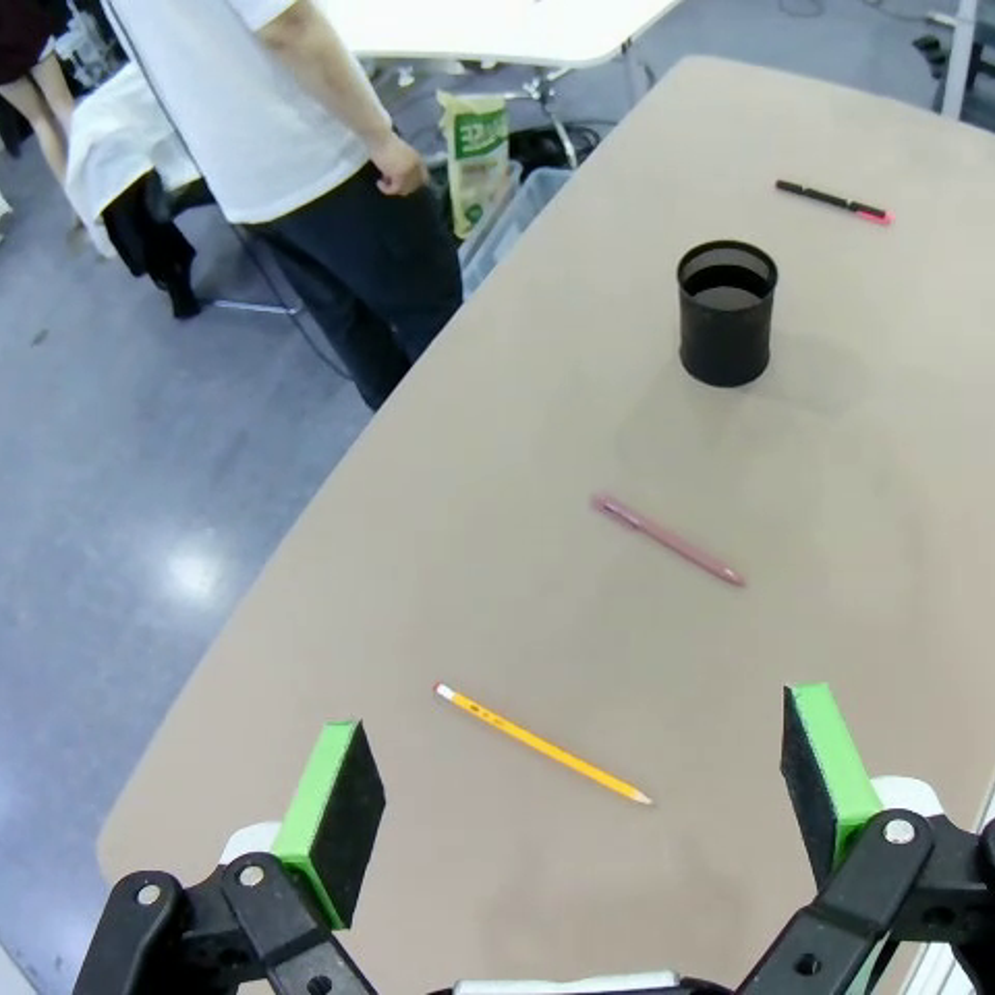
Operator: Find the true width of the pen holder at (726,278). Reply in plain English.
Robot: About 73 millimetres, judging by the image.
